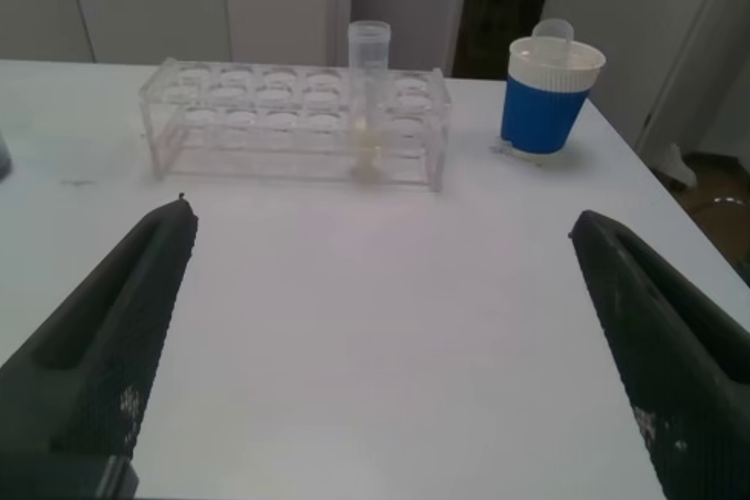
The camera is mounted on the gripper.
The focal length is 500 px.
Tell me how far into the scene the blue-and-white paper cup at (554, 63) sits, measured from the camera. A rough figure will do. Say it as you would aloud.
Forty centimetres.
Is the blue-and-white paper cup at (554, 63) small enough across to fit a 3 centimetres opening? Answer yes or no.
No.
